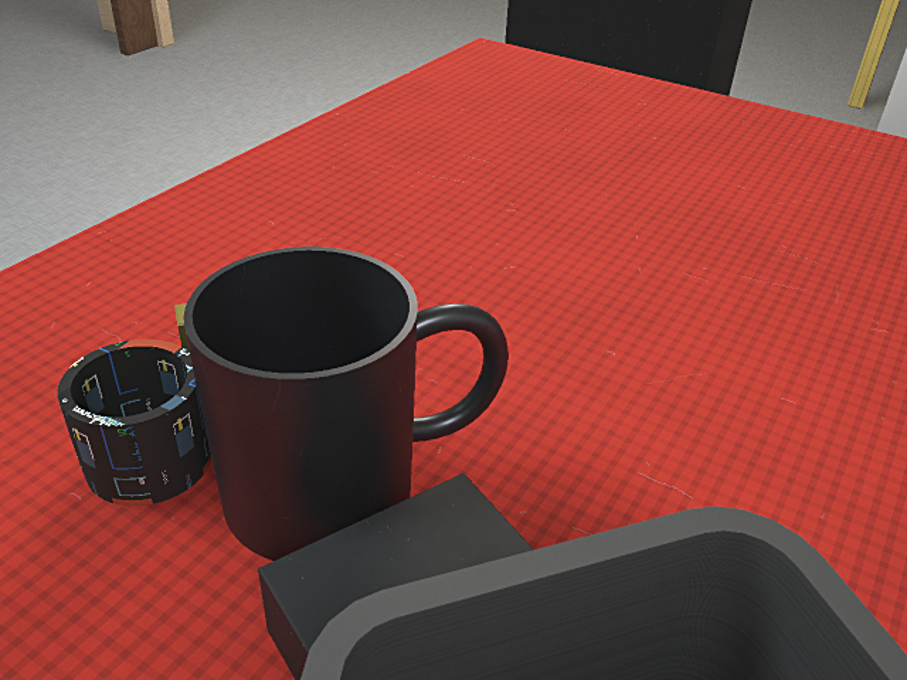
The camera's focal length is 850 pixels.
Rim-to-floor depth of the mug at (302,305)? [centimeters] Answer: 8.9 centimetres
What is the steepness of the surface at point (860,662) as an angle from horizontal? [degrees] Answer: 90°
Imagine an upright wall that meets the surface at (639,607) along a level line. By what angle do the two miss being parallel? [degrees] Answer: 0°
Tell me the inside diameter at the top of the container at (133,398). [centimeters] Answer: 4.2 centimetres
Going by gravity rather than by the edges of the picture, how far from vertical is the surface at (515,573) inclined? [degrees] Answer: 90°
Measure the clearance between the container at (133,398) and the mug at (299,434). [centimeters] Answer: 0.9 centimetres
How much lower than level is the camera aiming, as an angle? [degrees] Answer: 37°
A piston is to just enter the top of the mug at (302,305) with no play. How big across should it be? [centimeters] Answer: 7.2 centimetres
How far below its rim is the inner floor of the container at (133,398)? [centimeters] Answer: 4.1 centimetres
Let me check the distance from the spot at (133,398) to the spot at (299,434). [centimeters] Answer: 12.1 centimetres
